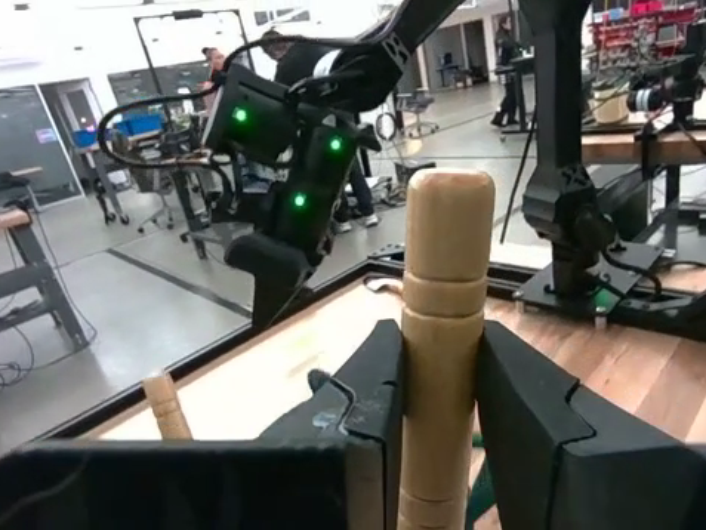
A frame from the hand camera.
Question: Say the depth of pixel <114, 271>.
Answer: 4.19 meters

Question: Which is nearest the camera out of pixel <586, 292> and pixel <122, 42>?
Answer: pixel <586, 292>

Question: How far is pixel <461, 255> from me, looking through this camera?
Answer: 0.09 meters

